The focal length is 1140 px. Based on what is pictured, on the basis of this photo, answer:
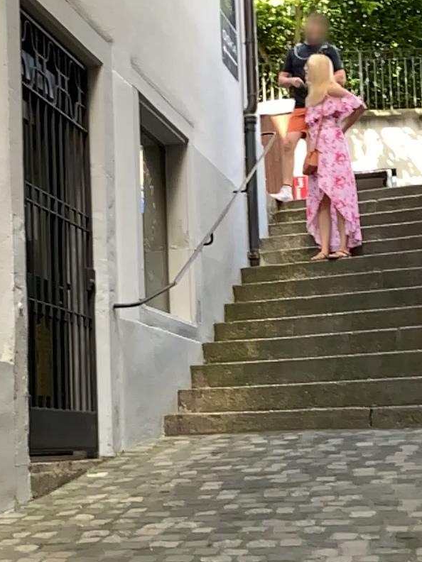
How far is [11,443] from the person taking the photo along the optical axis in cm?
467

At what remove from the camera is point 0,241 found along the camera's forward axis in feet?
15.3

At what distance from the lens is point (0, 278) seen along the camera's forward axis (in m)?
4.64

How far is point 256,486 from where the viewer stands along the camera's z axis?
15.2 ft
